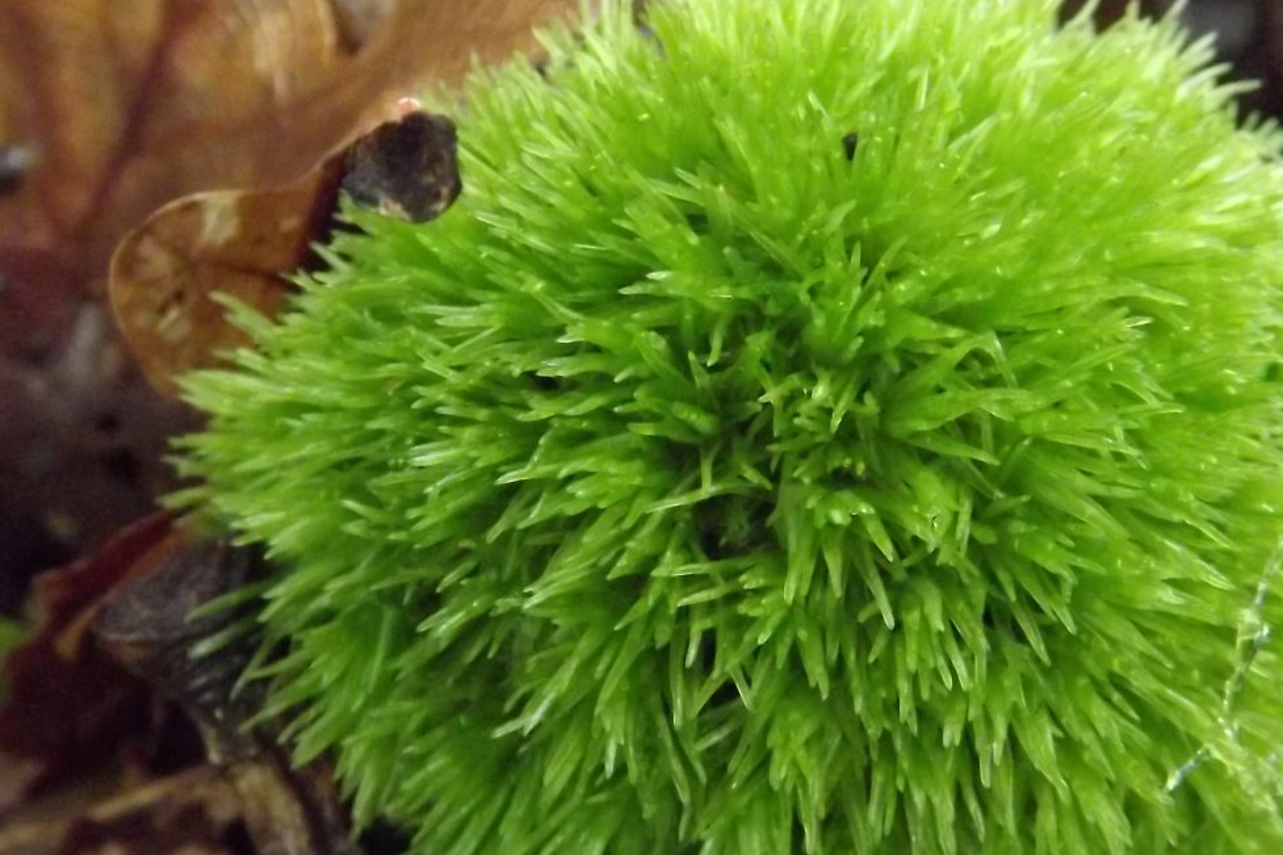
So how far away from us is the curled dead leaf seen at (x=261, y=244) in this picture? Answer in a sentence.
In camera coordinates, the curled dead leaf seen at (x=261, y=244) has a depth of 12.3 cm.
